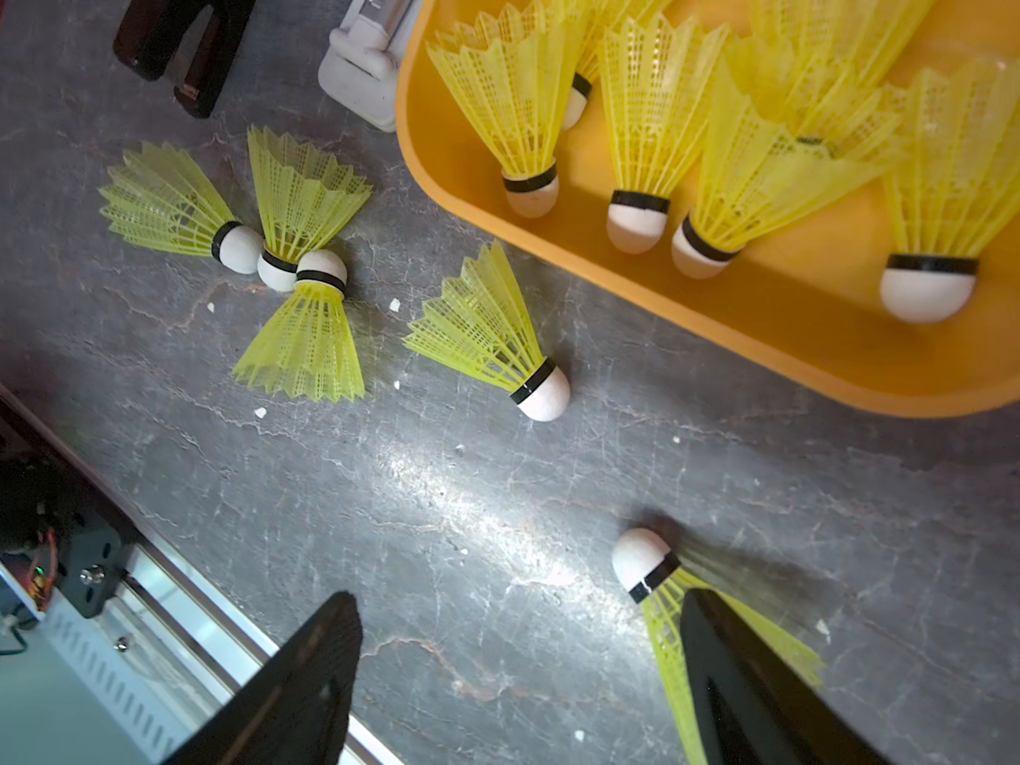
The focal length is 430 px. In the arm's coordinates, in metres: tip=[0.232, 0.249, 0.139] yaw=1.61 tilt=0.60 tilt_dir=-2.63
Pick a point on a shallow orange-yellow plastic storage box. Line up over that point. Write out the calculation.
Shallow orange-yellow plastic storage box: at (792, 306)
Where the gripper would land: (597, 498)
Gap right in the image ~ 0.087 m
Gap up in the image ~ 0.086 m
Image right, in the arm's axes = (cos(yaw), sin(yaw)) = (cos(1.61), sin(1.61)) = (-0.039, 0.999)
Image up, in the arm's axes = (-sin(yaw), cos(yaw)) = (-0.999, -0.039)
Move = gap right * image right + gap up * image up = 0.087 * (-0.039, 0.999) + 0.086 * (-0.999, -0.039) = (-0.089, 0.084) m
Goal = tip + move = (0.232, 0.249) + (-0.089, 0.084) = (0.143, 0.333) m
Length of the move = sqrt((-0.089)**2 + 0.084**2) = 0.122 m
Lined up before moving (within 0.02 m)? 0.122 >= 0.02, so no
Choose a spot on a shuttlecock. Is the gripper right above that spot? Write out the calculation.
Shuttlecock: at (167, 211)
Where the gripper would land: (597, 498)
Gap right in the image ~ -0.241 m
Gap up in the image ~ 0.147 m
Image right, in the arm's axes = (cos(yaw), sin(yaw)) = (cos(1.61), sin(1.61)) = (-0.039, 0.999)
Image up, in the arm's axes = (-sin(yaw), cos(yaw)) = (-0.999, -0.039)
Move = gap right * image right + gap up * image up = -0.241 * (-0.039, 0.999) + 0.147 * (-0.999, -0.039) = (-0.137, -0.246) m
Goal = tip + move = (0.232, 0.249) + (-0.137, -0.246) = (0.095, 0.003) m
Length of the move = sqrt((-0.137)**2 + (-0.246)**2) = 0.282 m
Lined up (within 0.02 m)? 0.282 >= 0.02, so no
